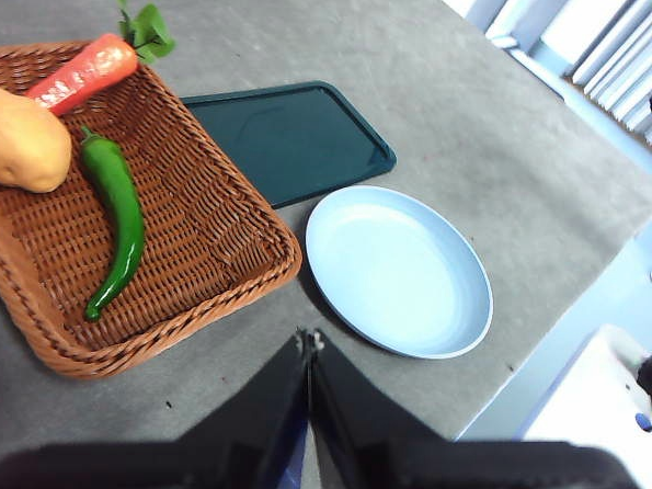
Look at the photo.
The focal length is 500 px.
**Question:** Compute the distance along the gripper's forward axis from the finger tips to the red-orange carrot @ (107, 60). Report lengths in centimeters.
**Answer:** about 34.0 centimeters

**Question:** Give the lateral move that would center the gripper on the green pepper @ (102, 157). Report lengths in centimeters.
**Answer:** left: 16.5 centimeters

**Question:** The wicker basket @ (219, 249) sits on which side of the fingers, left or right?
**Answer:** left

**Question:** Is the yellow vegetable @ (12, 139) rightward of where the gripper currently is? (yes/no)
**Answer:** no

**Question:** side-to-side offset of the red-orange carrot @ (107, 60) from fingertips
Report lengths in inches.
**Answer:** left: 6.8 inches

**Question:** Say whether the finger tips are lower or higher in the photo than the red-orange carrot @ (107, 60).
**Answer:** lower

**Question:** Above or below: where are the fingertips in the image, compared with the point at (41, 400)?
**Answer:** above

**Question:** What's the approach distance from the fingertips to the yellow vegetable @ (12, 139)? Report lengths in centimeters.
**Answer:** about 24.0 centimeters

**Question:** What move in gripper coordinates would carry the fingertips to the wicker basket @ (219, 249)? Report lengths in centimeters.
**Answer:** left: 7.7 centimeters, down: 8.0 centimeters and forward: 28.2 centimeters

